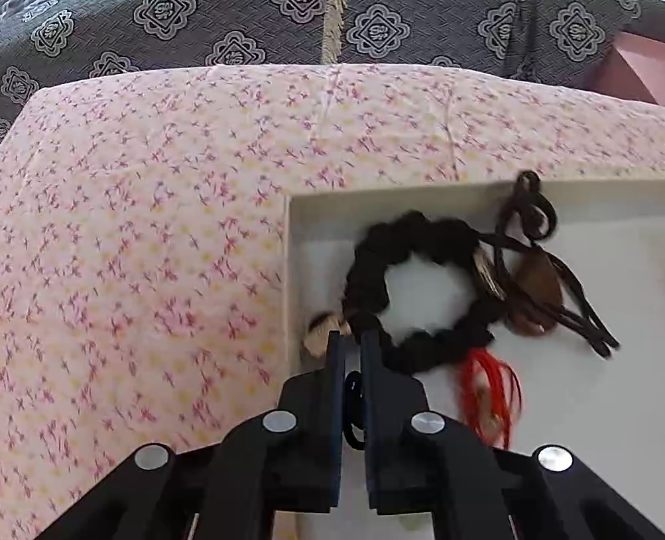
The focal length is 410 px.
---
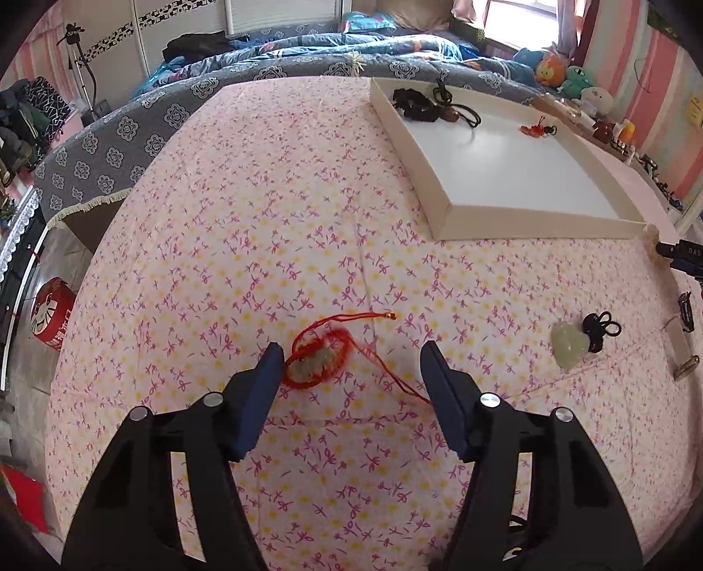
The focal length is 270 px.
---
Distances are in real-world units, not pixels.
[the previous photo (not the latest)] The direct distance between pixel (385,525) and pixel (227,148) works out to 18.7 cm.
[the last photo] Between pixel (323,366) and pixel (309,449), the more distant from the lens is pixel (323,366).
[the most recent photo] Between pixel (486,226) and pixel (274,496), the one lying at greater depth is pixel (486,226).
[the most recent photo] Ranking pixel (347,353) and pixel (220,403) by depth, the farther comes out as pixel (347,353).
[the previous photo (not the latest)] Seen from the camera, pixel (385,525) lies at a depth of 12.4 cm.
